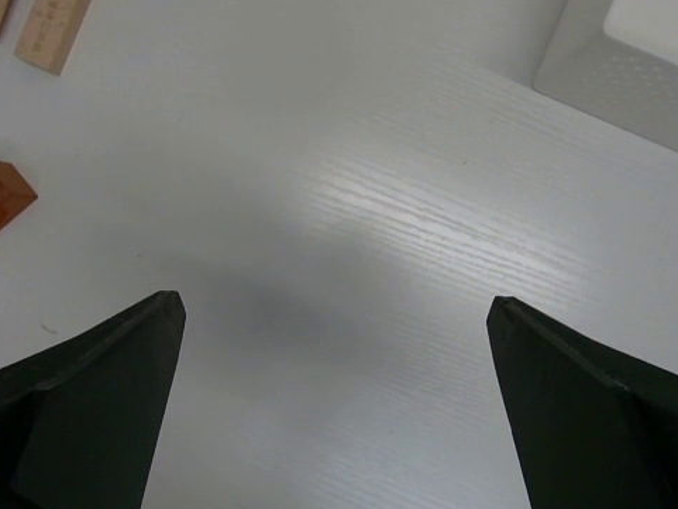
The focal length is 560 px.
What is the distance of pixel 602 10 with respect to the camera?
25.2 centimetres

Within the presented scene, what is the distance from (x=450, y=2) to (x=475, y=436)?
27.4 centimetres

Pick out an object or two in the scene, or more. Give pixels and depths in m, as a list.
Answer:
- white tray (670, 102): 0.279 m

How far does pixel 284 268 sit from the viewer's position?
1.154ft

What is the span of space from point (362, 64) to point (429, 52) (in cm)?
4.2

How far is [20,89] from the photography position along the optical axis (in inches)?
13.79

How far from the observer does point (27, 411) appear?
0.078m

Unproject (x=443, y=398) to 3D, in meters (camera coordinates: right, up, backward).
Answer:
(0.066, -0.090, -0.353)

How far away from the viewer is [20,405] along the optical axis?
0.078 meters

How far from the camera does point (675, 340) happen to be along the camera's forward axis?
34.7 cm

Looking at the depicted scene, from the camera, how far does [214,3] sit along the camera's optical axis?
345 millimetres

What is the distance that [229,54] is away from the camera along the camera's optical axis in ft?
1.135

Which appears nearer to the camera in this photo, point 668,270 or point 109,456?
point 109,456

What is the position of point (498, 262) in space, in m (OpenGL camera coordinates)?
(0.100, -0.005, -0.348)

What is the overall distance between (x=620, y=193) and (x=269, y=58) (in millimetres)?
237

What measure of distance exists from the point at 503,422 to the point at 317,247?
0.527 feet

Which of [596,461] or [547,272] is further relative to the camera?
[547,272]
